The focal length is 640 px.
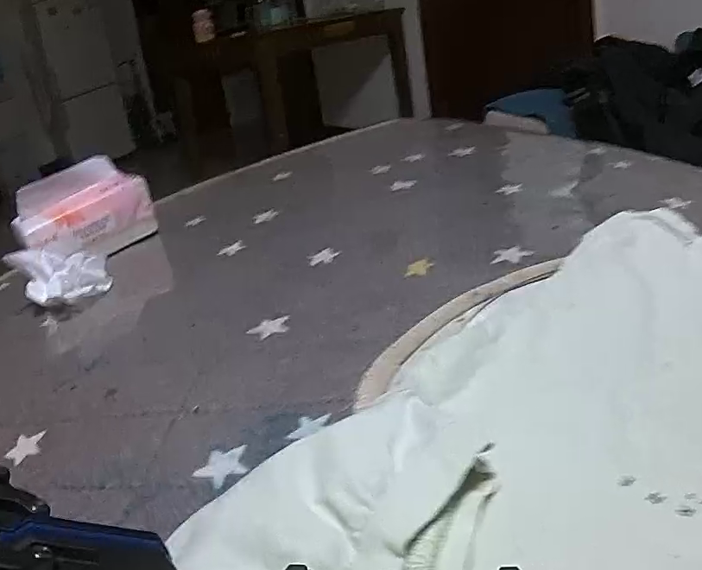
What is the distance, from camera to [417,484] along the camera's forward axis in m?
0.206

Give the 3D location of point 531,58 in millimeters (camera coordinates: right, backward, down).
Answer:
(709, -2463, -961)

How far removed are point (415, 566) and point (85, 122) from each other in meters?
4.609

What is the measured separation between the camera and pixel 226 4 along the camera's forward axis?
12.157ft

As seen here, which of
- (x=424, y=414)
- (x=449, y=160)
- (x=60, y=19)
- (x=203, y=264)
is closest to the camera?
(x=424, y=414)

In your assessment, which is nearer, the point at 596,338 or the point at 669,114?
the point at 596,338

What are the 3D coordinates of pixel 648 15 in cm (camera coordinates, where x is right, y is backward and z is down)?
(94.3, -185.0, -94.9)

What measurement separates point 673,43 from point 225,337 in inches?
78.41

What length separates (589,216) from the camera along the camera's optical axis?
46.3 cm

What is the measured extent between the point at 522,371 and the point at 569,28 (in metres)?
2.354

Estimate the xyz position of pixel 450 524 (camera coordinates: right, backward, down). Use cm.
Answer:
(3.3, -20.4, 8.0)

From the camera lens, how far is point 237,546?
0.198 m

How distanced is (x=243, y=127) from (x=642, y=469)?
427.5cm

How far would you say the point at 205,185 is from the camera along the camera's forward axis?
2.273 feet

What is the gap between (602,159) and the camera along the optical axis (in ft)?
1.935

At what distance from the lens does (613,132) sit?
1.391 metres

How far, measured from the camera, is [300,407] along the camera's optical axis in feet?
0.984

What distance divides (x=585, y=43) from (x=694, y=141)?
990 millimetres

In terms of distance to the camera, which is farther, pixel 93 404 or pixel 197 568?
pixel 93 404

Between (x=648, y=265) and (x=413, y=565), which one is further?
(x=648, y=265)

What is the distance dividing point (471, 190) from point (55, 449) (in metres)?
0.385

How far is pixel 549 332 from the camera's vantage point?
0.323m

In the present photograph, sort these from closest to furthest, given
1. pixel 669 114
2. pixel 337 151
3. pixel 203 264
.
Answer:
pixel 203 264 → pixel 337 151 → pixel 669 114
